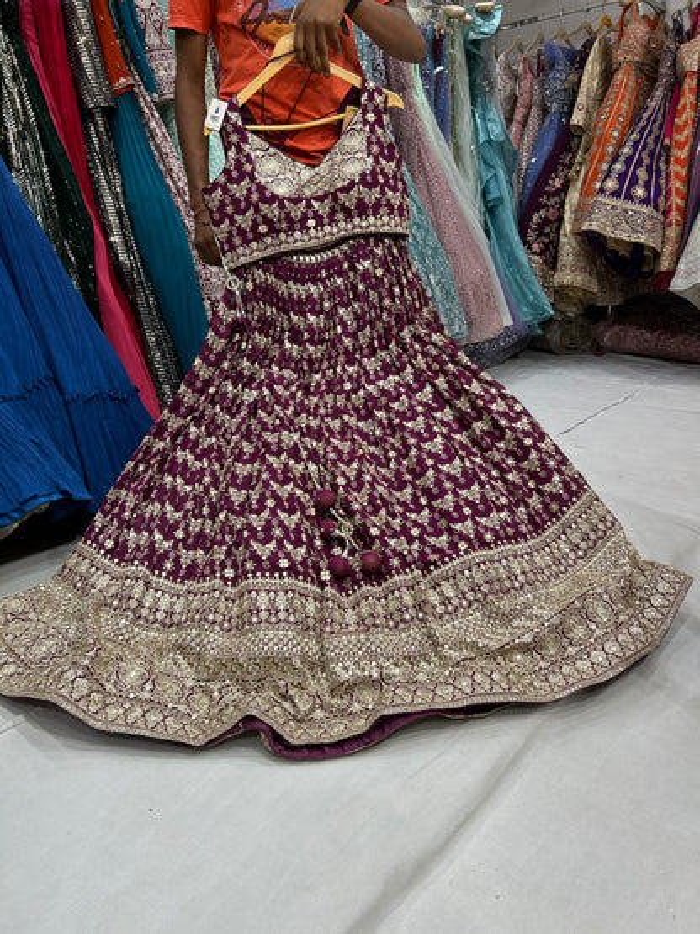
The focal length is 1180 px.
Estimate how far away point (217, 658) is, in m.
2.605
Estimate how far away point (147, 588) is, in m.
2.801
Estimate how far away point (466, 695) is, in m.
2.502
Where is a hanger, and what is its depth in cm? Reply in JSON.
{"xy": [280, 63], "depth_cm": 278.9}
